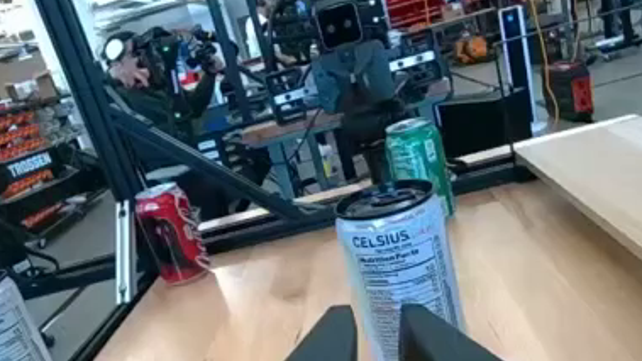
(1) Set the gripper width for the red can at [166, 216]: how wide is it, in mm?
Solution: 69 mm
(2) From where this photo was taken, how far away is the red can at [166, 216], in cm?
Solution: 68.1 cm
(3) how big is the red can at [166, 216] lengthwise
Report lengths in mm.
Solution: 127 mm
